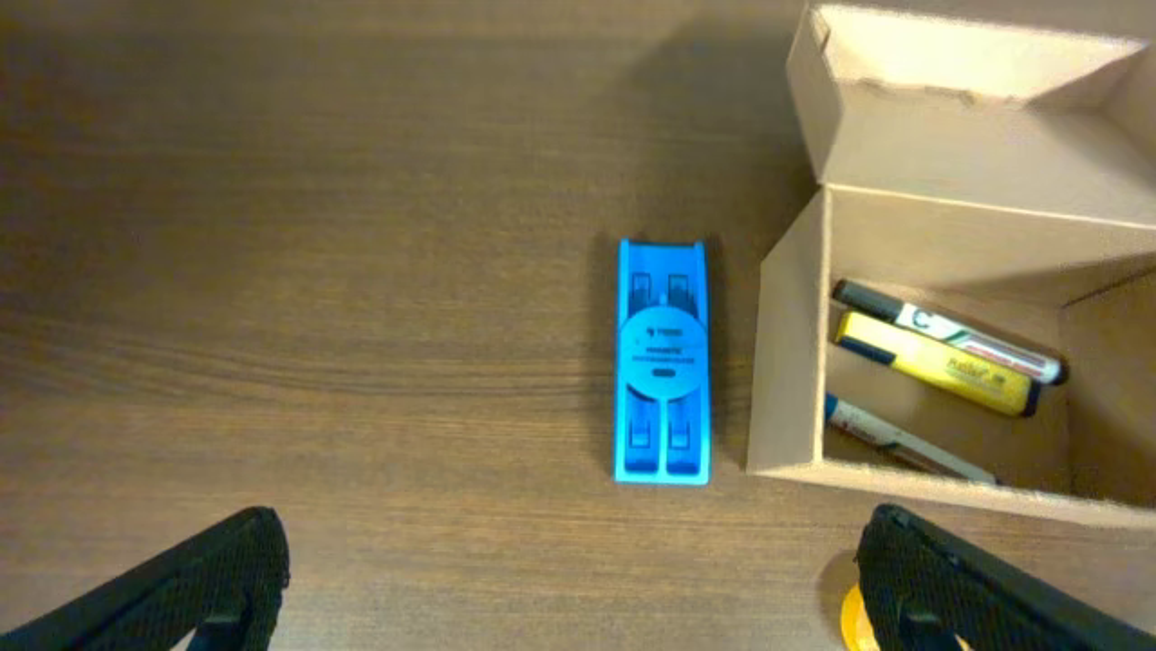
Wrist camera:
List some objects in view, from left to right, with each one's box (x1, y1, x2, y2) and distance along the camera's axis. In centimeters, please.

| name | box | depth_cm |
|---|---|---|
| blue plastic object | [614, 241, 712, 485] | 33.3 |
| cardboard box | [748, 5, 1156, 526] | 30.0 |
| yellow marker | [834, 313, 1040, 416] | 34.3 |

